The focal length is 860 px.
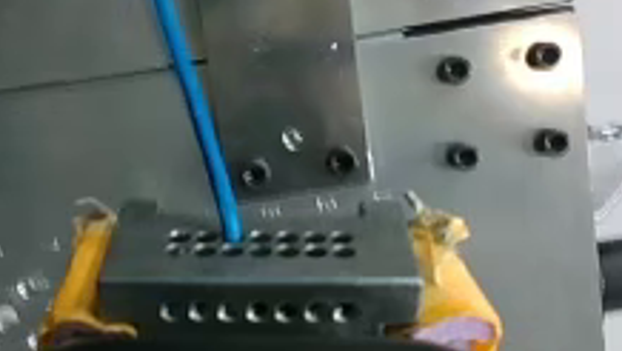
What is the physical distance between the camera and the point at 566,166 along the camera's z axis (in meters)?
0.324

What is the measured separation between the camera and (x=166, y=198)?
320mm

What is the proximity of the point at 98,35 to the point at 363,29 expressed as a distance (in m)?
0.096

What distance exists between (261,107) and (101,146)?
6.2 centimetres

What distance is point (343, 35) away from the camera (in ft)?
1.015

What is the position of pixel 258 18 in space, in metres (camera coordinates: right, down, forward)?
(-0.019, -0.056, 0.308)

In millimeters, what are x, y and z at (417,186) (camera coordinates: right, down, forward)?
(40, 4, 323)

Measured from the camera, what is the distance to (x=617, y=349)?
1.230ft

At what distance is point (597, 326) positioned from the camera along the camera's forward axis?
333 millimetres

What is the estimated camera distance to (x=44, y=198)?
1.044 ft

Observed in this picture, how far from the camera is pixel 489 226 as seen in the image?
0.326 metres

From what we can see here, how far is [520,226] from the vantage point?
1.072 feet

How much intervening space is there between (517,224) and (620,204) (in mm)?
57

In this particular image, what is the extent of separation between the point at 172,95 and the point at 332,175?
6.6 cm

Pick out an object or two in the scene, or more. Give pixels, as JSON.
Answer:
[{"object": "grey connector", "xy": [255, 263]}]
